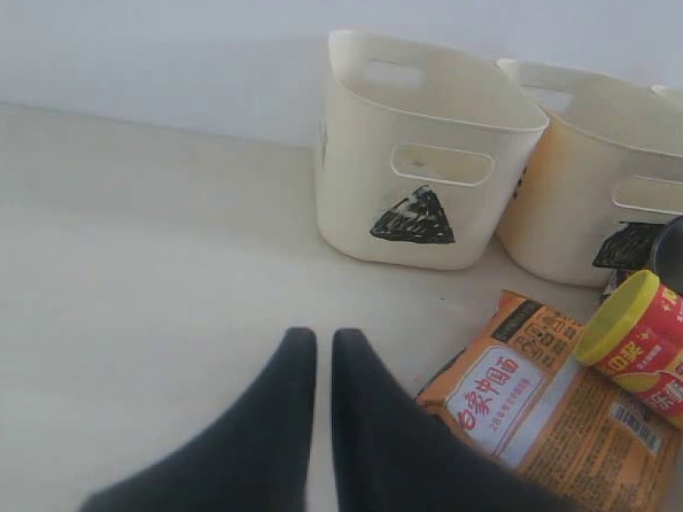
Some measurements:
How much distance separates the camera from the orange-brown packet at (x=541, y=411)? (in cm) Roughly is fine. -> It's roughly 34 centimeters from the lens.
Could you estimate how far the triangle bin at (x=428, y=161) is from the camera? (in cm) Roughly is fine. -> The triangle bin at (x=428, y=161) sits about 44 centimeters away.
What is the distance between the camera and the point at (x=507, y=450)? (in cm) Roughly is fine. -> Around 32 centimeters.
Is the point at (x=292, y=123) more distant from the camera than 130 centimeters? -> Nope.
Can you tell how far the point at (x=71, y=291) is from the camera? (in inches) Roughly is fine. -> Looks like 15 inches.
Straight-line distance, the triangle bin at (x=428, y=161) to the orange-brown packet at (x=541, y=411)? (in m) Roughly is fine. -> About 0.20 meters apart.
